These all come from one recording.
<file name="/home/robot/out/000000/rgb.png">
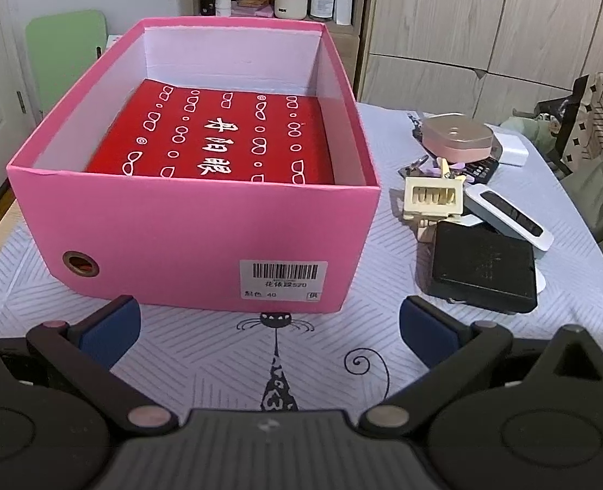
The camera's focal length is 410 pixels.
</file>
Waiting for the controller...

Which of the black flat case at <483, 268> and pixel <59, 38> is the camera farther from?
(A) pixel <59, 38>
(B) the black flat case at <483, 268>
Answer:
A
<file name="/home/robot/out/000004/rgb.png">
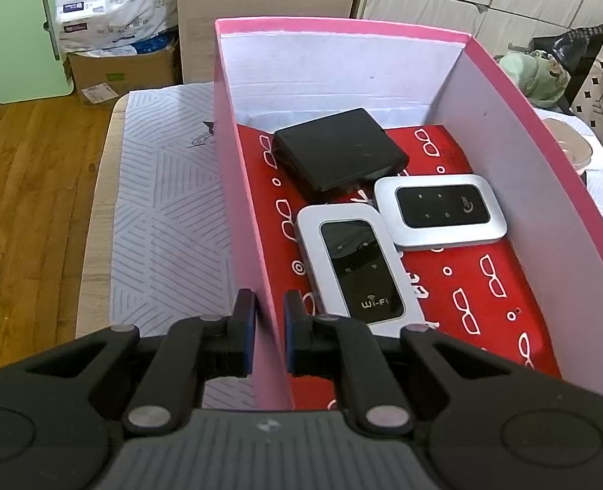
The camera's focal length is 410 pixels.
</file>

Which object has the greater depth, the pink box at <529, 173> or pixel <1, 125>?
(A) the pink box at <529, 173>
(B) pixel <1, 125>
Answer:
B
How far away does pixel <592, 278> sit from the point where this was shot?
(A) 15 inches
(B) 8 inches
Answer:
B
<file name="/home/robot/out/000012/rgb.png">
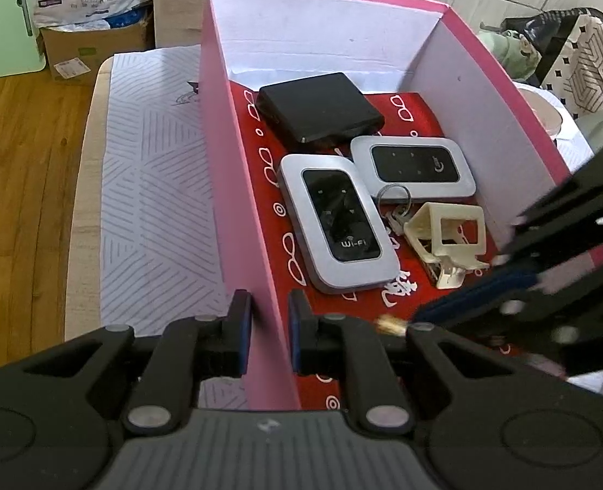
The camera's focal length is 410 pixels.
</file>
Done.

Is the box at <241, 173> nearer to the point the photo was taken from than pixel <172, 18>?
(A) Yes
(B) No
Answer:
A
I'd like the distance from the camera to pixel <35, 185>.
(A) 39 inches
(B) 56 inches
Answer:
A
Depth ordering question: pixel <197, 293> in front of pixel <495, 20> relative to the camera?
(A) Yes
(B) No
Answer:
A
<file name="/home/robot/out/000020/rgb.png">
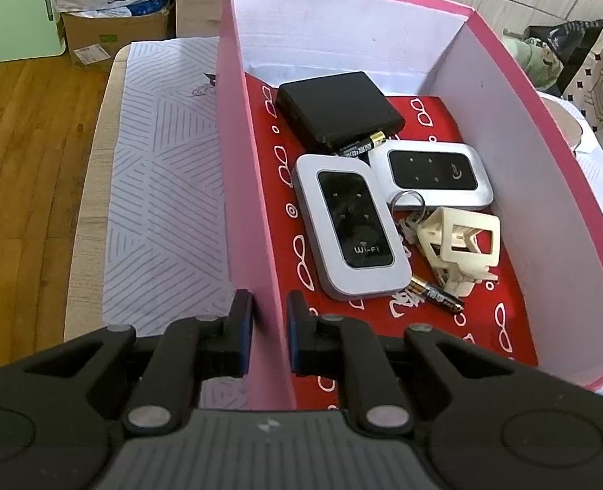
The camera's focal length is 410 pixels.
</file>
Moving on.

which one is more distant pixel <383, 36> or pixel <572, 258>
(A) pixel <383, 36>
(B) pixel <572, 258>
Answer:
A
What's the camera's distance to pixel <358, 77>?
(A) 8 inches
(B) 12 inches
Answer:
B
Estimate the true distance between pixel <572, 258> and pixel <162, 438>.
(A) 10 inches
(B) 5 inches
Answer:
A
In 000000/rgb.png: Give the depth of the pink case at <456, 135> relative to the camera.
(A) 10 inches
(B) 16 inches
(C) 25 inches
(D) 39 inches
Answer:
B
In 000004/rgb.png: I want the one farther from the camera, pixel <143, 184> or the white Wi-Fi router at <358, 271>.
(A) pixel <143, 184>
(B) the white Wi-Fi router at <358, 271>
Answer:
A
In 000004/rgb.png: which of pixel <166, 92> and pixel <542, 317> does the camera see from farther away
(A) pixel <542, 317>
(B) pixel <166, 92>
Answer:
B
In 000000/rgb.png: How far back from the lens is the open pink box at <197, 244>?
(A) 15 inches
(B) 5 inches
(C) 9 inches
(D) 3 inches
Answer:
C
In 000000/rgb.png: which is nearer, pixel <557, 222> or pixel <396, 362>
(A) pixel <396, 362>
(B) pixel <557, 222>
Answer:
A
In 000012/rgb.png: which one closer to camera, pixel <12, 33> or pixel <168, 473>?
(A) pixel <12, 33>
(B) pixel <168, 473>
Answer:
B
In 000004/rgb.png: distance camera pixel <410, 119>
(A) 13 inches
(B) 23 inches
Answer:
A
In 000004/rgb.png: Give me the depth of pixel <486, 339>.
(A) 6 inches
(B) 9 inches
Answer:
B
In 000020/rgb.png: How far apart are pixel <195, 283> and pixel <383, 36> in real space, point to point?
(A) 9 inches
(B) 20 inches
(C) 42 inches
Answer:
A
